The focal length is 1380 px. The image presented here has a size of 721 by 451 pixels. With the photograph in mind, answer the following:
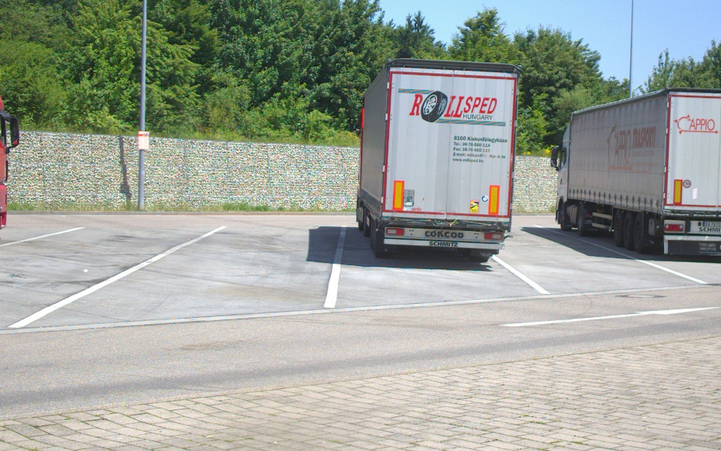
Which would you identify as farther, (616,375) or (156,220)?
(156,220)

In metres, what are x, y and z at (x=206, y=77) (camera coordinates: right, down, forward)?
(-6.06, -5.78, 54.33)

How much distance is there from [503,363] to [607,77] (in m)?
63.2

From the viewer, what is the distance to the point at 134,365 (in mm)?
12105

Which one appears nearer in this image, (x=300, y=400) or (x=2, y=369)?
(x=300, y=400)

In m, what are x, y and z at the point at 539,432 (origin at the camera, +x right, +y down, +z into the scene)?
(1.09, 1.24, 8.34)

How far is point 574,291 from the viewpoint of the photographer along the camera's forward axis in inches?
911

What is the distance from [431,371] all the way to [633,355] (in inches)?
71.8

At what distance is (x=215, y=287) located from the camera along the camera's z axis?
21.4 m

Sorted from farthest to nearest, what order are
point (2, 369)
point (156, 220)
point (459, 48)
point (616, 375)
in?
1. point (459, 48)
2. point (156, 220)
3. point (2, 369)
4. point (616, 375)

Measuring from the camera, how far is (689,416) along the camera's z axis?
354 inches

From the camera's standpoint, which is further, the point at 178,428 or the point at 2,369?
the point at 2,369

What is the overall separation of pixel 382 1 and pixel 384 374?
52.9m

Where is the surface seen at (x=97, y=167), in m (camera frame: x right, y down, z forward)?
(-9.00, -1.96, 47.27)

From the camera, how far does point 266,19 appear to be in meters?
57.2

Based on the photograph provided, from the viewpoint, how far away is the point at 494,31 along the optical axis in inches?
2749

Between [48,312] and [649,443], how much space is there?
10608 millimetres

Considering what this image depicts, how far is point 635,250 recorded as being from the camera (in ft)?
117

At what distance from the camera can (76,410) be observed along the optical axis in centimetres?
935

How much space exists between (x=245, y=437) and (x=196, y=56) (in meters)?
46.6

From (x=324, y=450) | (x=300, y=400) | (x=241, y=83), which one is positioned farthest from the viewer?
(x=241, y=83)

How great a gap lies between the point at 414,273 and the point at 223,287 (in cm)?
500

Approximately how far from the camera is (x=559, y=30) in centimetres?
7329
